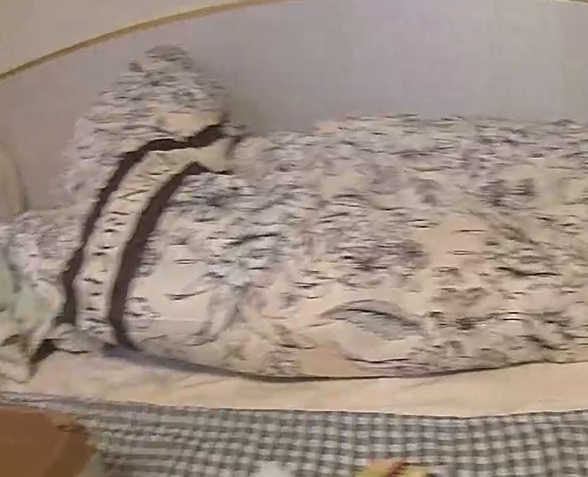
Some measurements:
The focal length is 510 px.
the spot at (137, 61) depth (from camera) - 1112 millimetres
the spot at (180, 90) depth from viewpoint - 1039 millimetres
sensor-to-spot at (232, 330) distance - 641 millimetres
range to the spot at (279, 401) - 622 millimetres
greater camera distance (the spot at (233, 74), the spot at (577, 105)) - the spot at (233, 74)
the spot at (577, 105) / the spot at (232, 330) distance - 1018 millimetres
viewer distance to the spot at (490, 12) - 1113 millimetres
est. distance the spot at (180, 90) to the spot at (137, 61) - 181 millimetres
